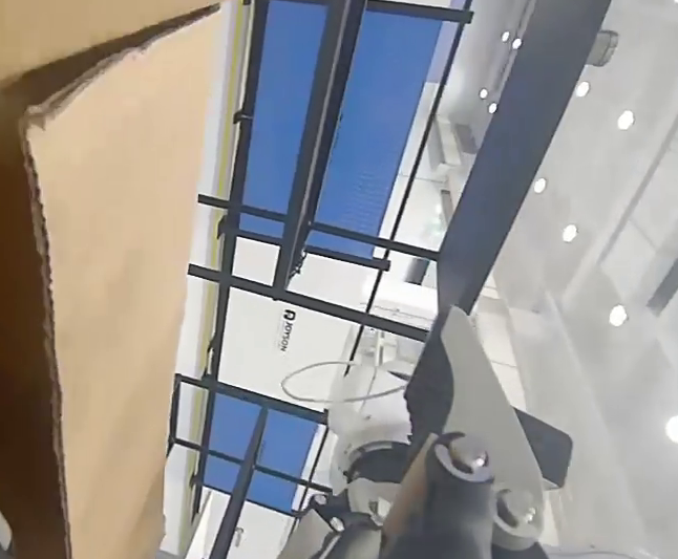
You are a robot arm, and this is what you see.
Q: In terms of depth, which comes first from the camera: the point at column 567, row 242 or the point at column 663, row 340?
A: The point at column 663, row 340 is closer to the camera.
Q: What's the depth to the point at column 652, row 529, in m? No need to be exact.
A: Around 4.3 m.
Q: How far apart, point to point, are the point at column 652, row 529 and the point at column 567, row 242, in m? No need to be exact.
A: 2.9 m
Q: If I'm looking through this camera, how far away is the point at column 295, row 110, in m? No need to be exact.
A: It's about 3.0 m away.
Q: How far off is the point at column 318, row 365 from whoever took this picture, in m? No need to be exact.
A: Around 3.8 m.
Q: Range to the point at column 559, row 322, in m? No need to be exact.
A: Looks like 6.0 m.
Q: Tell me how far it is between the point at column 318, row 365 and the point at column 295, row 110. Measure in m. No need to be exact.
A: Approximately 1.8 m.
